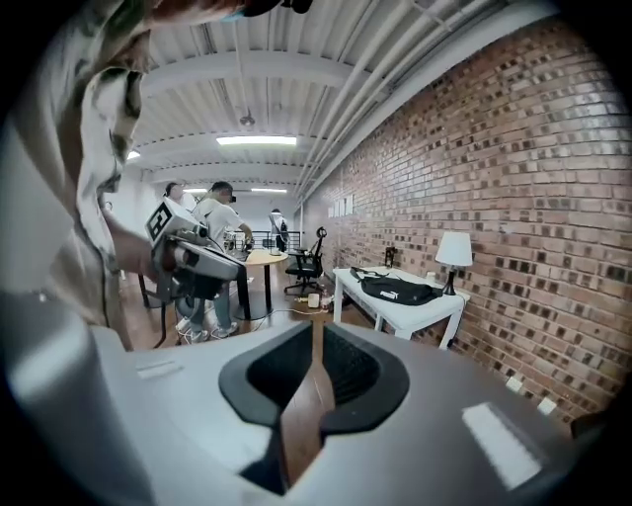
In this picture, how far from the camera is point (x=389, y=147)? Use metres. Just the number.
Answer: 1.29
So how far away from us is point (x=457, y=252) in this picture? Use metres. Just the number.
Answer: 0.61
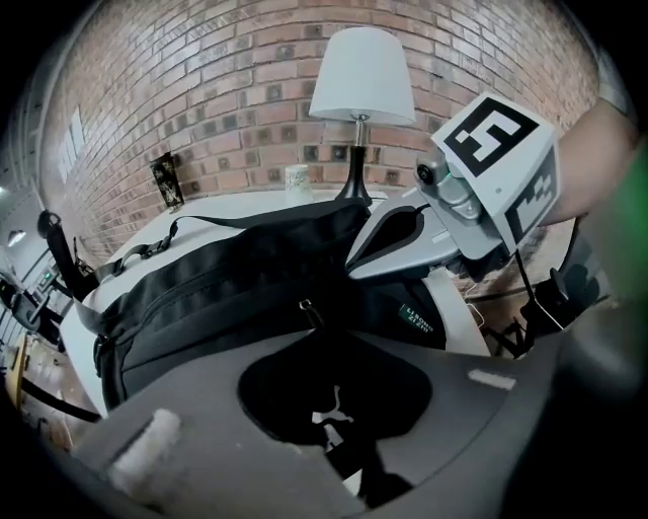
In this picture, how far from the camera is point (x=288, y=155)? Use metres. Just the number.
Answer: 0.39
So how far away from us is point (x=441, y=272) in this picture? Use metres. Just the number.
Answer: 0.19
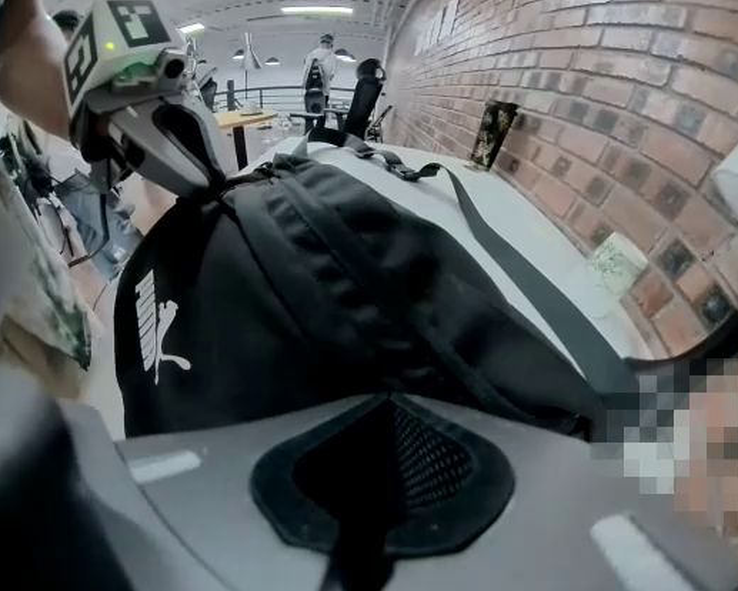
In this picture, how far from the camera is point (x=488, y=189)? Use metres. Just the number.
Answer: 0.39
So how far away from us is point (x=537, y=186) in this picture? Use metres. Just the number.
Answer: 0.37
